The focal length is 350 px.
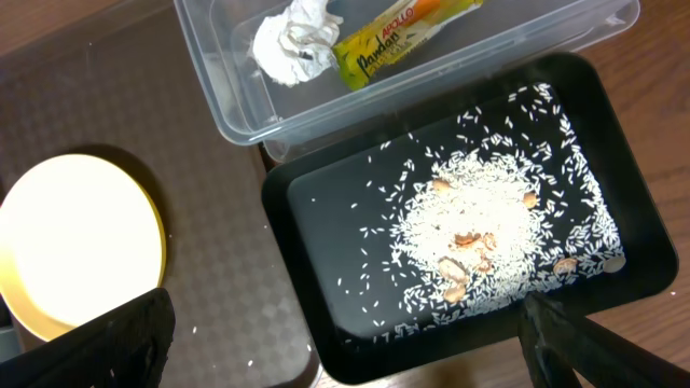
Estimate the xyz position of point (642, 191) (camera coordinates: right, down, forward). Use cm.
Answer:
(21.9, -0.1, 25.2)

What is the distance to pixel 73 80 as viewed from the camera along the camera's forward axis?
0.360 m

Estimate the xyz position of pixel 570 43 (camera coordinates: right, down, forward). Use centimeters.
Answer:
(18.8, -12.2, 28.4)

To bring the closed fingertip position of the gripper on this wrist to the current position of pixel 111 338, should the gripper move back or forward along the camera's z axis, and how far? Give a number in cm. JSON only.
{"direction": "back", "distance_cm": 2.4}

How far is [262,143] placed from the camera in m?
0.325

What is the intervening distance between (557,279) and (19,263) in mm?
519

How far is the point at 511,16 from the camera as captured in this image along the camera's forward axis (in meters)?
0.294

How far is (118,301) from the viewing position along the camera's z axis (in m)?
0.345

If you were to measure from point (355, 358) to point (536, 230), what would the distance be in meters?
0.189

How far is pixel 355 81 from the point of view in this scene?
0.299m

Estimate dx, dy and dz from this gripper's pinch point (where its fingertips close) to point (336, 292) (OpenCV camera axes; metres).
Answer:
(-0.004, 0.056, 0.221)

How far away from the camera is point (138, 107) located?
0.349 metres

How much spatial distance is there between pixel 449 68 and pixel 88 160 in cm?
34.1

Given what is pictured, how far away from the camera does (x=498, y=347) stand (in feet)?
0.962

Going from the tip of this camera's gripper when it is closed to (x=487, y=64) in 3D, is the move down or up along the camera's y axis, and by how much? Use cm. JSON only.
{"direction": "up", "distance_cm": 12.5}

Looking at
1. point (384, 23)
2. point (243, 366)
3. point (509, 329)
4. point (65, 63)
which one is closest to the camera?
point (509, 329)

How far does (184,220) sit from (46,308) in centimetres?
17.9

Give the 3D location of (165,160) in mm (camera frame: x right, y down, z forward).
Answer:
(-174, -32, 343)

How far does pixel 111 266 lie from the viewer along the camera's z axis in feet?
1.138

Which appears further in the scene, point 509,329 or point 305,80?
point 305,80

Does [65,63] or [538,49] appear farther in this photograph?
[65,63]

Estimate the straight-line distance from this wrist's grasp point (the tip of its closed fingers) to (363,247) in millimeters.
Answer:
218

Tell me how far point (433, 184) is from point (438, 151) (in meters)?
0.029

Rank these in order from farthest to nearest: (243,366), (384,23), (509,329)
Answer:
(243,366) → (384,23) → (509,329)

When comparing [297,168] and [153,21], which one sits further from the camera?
[153,21]

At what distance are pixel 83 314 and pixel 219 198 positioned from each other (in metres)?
0.189

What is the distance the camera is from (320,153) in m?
0.305
